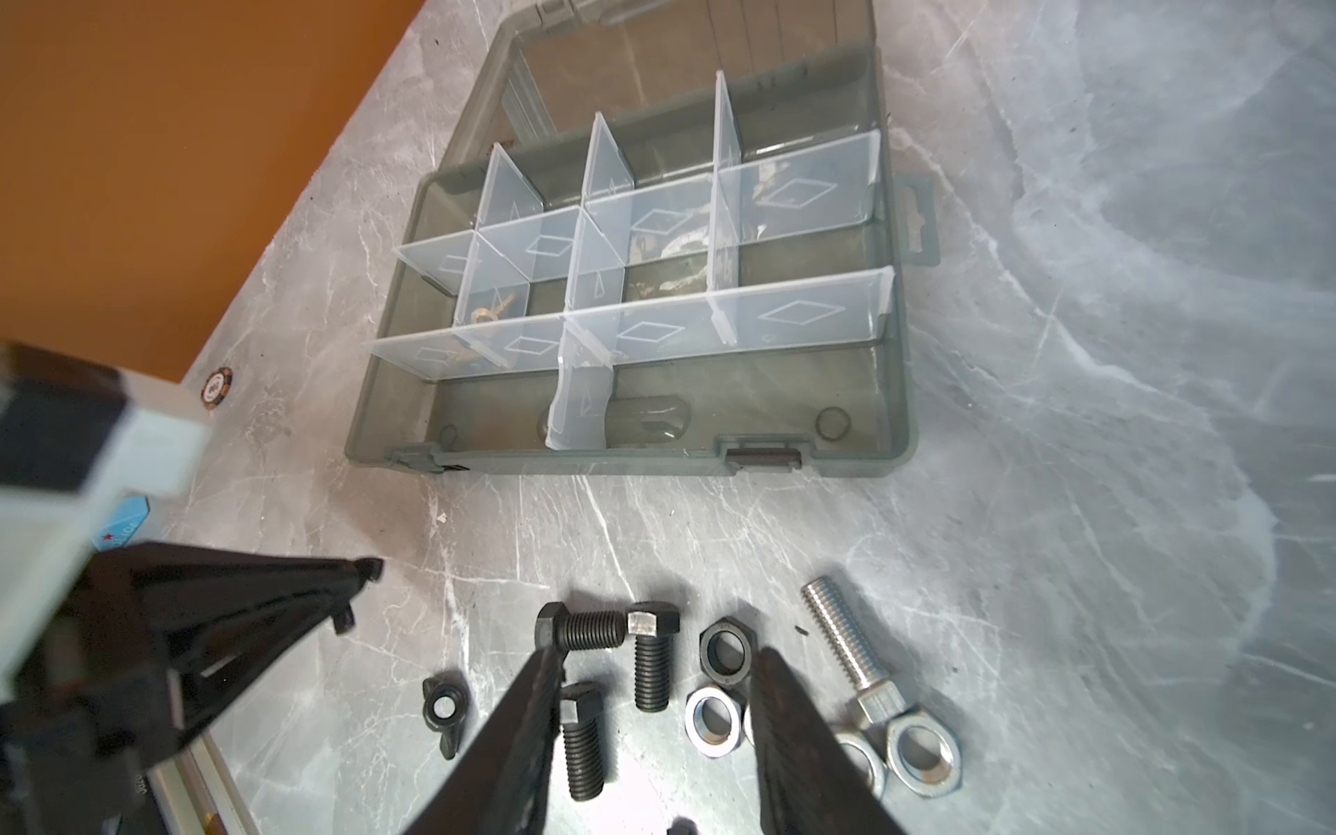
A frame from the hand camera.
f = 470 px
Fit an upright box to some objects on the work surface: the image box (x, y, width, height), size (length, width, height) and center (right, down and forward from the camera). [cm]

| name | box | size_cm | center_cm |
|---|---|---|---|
| black hex bolt | [626, 601, 54, 112] | [4.2, 1.9, 2.5] | [-0.5, 10.0, 21.3] |

